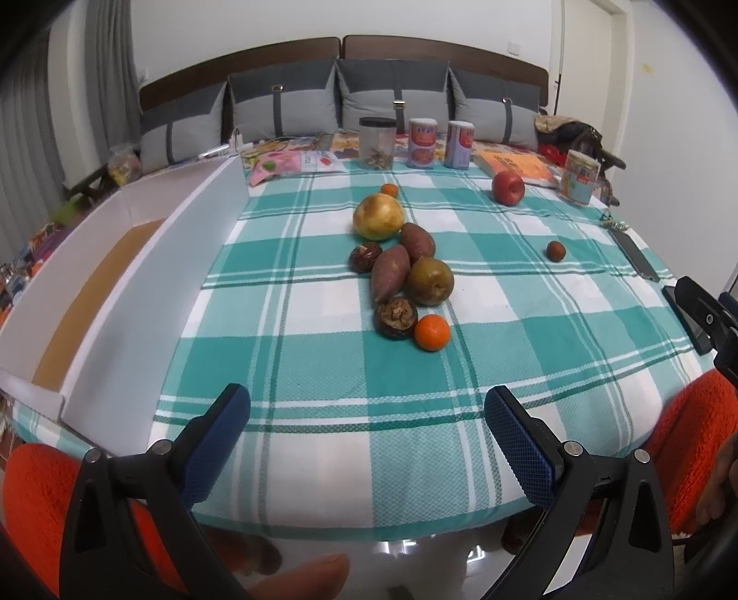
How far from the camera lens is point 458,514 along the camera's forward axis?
0.507 ft

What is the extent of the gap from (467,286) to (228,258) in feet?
1.038

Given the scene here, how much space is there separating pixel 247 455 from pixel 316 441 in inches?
2.22

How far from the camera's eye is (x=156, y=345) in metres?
0.219

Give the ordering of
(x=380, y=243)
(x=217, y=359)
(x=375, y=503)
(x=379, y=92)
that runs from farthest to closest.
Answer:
1. (x=379, y=92)
2. (x=380, y=243)
3. (x=217, y=359)
4. (x=375, y=503)

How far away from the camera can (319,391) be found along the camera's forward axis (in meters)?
0.228

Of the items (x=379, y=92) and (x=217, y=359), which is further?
(x=379, y=92)

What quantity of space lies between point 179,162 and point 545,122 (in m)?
2.009

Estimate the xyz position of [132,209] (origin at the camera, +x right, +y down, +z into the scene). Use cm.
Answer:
(-51.4, -21.1, 44.3)

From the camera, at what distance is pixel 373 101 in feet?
3.691

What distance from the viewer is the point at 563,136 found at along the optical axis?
41.16 inches

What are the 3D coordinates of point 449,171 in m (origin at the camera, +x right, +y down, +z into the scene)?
(0.200, -0.320, 0.605)

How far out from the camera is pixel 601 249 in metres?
0.389

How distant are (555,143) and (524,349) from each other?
5.017 feet

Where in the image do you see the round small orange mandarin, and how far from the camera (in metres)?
[431,333], 0.244 metres

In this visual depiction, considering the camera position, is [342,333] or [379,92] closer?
[342,333]

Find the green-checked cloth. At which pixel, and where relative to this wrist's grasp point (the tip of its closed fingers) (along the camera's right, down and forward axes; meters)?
[323,369], offset (-0.036, 0.021, 0.112)

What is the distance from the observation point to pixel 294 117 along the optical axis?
1.129 metres

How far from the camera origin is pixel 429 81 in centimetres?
108.7
